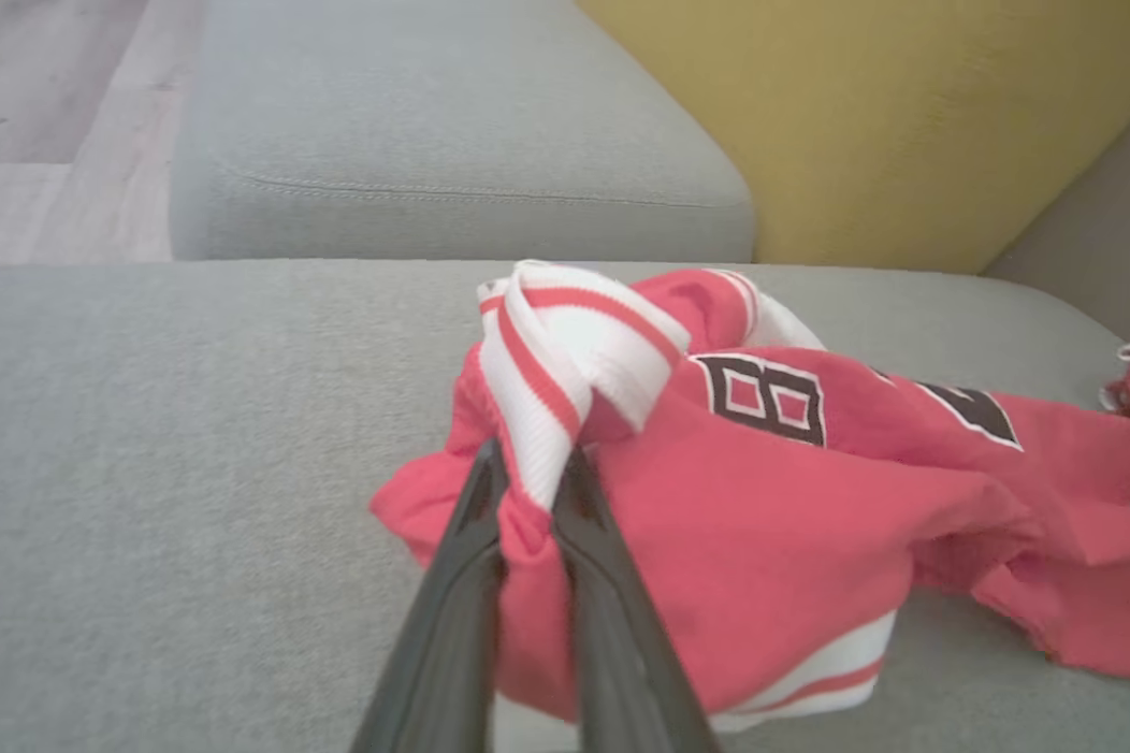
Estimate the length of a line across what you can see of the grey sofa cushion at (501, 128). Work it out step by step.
Physical size: about 52.8 cm
Edges: (183, 127), (703, 130)
Size in the image = sqrt((703 - 183)^2 + (130 - 127)^2) = 520 px
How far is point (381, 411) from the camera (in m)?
0.214
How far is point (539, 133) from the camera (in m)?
0.472
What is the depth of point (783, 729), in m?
0.164
